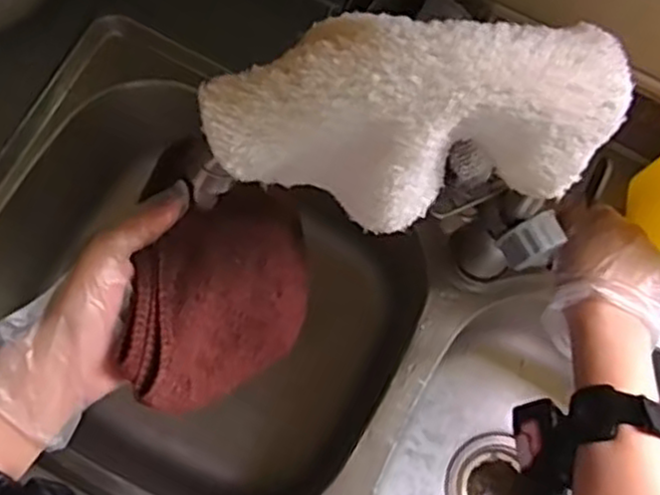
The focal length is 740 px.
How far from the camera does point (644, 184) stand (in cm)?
62.2

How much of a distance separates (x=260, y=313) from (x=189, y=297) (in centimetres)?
5.2

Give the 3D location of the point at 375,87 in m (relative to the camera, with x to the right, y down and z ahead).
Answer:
(0.018, -0.062, 0.288)

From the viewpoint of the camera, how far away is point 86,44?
0.668m

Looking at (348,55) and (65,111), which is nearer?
(348,55)

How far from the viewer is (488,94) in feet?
0.972

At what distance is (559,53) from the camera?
0.307 m

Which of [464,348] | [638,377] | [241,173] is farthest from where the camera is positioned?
[464,348]

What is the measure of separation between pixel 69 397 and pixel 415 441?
47.1 cm

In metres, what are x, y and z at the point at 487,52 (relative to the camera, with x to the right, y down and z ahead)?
(0.061, -0.076, 0.290)

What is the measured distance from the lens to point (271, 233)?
46.3 centimetres

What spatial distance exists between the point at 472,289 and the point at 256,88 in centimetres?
38.7

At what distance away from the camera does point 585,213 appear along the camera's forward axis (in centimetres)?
55.8

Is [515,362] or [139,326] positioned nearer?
[139,326]

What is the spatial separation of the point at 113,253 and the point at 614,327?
307 mm

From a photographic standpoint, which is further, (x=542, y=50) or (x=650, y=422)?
(x=650, y=422)

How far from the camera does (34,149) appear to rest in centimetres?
65.8

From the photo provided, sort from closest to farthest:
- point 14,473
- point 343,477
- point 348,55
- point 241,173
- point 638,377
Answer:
point 348,55
point 241,173
point 14,473
point 638,377
point 343,477

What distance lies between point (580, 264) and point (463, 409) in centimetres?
31.9

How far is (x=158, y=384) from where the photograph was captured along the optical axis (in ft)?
1.324

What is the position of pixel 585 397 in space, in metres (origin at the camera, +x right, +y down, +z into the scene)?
(0.150, 0.088, 0.443)

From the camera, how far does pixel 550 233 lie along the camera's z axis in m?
0.499

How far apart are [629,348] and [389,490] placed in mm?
383
